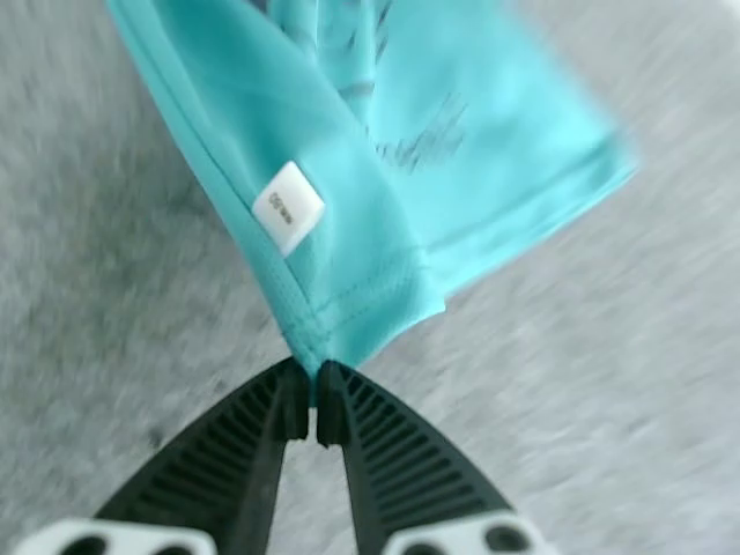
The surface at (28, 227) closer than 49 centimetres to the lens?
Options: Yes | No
Yes

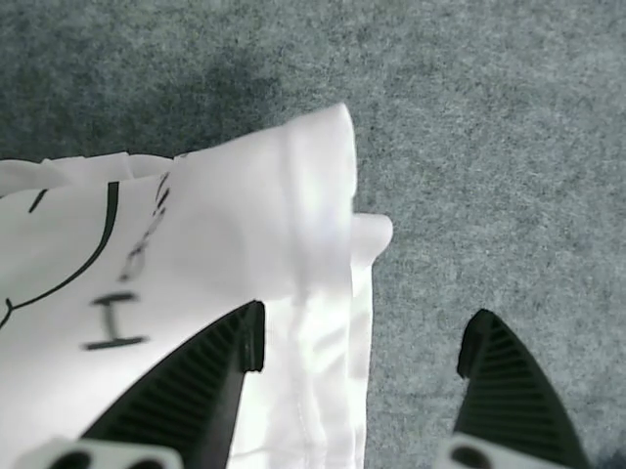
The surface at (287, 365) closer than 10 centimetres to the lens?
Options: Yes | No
No

